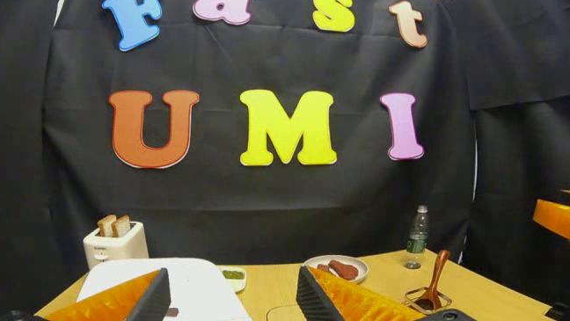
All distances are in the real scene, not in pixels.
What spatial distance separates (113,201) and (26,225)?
32.2 cm

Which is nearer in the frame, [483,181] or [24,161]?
[24,161]

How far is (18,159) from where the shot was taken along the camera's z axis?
555 mm

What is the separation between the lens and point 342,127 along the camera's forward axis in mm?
943

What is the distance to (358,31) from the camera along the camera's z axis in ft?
3.102

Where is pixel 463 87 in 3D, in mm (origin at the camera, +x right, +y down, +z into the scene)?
(730, -315, 931)

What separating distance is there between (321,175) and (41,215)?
0.950m

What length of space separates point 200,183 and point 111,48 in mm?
627

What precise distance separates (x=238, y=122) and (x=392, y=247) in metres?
0.779

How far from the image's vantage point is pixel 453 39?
94.2 centimetres

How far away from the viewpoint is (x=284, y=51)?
0.905m

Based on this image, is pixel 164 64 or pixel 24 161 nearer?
pixel 24 161

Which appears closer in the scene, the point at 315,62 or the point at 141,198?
the point at 141,198

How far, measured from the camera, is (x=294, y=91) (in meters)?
0.915

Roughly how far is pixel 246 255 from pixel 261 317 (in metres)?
0.373

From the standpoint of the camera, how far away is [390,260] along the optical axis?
80.3 cm

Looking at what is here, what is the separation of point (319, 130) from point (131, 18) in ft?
2.694

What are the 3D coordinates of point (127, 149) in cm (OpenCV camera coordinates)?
(-49.4, -3.5, 78.3)

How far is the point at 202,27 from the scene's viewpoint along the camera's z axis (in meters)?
0.846

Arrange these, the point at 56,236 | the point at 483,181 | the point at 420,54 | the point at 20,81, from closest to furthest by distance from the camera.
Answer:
the point at 20,81 < the point at 56,236 < the point at 483,181 < the point at 420,54

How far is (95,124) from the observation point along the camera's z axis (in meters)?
0.748

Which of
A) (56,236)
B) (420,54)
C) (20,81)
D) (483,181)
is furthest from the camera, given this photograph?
(420,54)

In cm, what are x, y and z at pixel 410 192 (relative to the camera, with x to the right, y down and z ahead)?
(47.6, 13.7, 98.3)
